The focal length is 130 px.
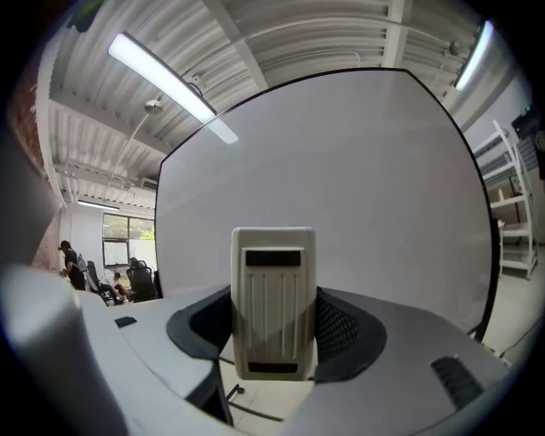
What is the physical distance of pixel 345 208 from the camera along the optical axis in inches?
8.45

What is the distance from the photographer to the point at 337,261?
21.0 centimetres

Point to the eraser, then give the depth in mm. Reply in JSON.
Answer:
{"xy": [272, 302], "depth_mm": 67}

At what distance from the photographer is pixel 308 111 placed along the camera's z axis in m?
0.26

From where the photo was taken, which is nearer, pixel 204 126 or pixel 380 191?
pixel 380 191

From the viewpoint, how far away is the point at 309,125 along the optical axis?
0.25m

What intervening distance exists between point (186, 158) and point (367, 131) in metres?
0.59

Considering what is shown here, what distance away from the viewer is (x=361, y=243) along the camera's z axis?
7.81 inches

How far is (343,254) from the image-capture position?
208mm

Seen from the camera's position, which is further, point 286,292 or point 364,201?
point 364,201

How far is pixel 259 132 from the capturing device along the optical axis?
0.30 metres

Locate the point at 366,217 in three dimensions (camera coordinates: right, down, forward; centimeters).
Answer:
(16.3, -0.1, 19.9)

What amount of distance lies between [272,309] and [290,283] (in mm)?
20

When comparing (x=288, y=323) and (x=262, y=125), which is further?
(x=262, y=125)

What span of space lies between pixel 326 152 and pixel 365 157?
0.259 ft

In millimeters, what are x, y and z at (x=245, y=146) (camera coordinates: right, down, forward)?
(-77, -192, 312)

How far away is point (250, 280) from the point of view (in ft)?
0.23

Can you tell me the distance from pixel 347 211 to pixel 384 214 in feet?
0.23
